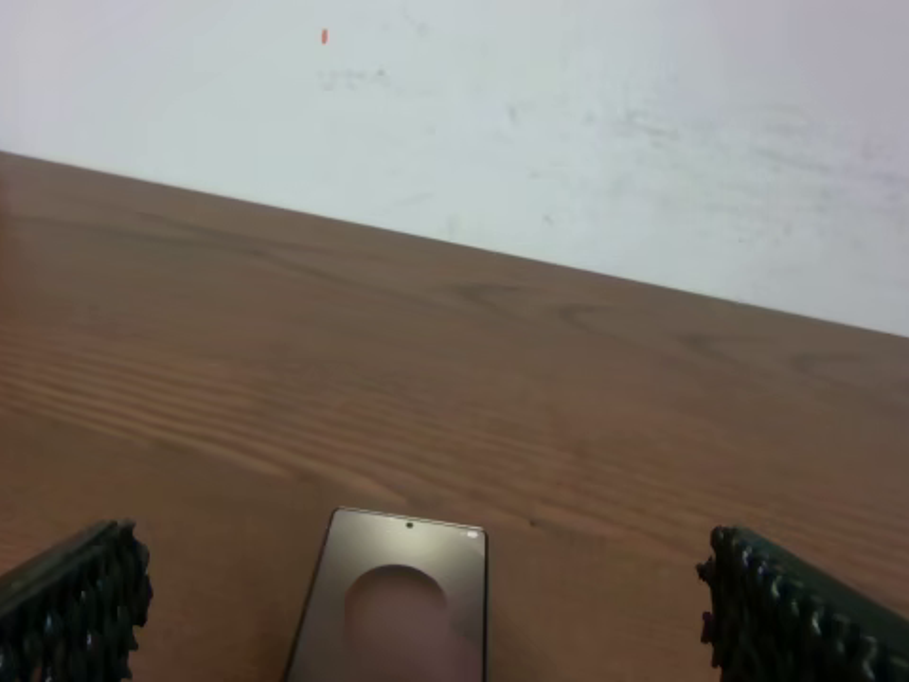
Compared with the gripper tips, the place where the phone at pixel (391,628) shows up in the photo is lower.
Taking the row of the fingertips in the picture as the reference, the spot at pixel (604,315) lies above it.
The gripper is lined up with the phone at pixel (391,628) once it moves 2 cm left and 15 cm down.
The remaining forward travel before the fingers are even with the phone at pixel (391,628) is 11 cm.
